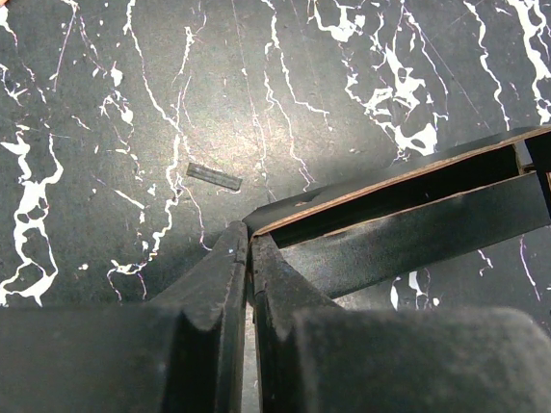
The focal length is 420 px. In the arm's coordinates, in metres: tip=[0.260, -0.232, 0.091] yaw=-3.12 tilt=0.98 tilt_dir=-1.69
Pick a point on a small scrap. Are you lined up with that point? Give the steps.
Small scrap: pixel (198, 171)
Going straight down, the gripper lands at: (222, 230)
Error right in the picture ~ -0.013 m
Error up in the picture ~ 0.031 m
Picture right, in the arm's axes = (cos(yaw), sin(yaw)) = (cos(-3.12), sin(-3.12)) = (-1.000, -0.022)
Picture up, in the arm's axes = (-sin(yaw), cos(yaw)) = (0.022, -1.000)
Move = error right * picture right + error up * picture up = -0.013 * (-1.000, -0.022) + 0.031 * (0.022, -1.000) = (0.014, -0.031) m
New position = tip + move = (0.260, -0.232) + (0.014, -0.031) = (0.274, -0.263) m
Length of the move = sqrt(0.014**2 + (-0.031)**2) = 0.034 m
Lined up (within 0.02 m)? 0.034 >= 0.02, so no
